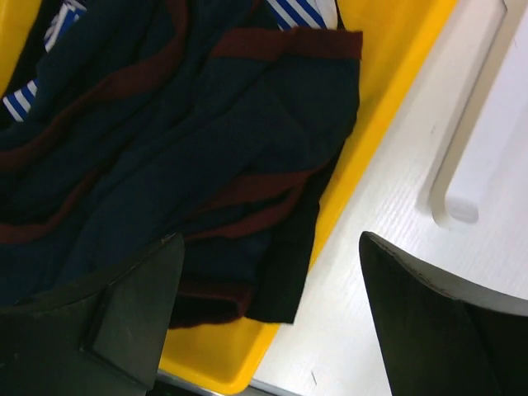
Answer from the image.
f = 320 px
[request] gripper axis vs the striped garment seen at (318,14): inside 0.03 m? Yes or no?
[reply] no
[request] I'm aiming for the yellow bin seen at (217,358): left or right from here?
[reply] left
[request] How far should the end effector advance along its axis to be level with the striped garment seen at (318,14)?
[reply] Around 0.156 m to go.
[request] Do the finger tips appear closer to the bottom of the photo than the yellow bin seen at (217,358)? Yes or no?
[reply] No.
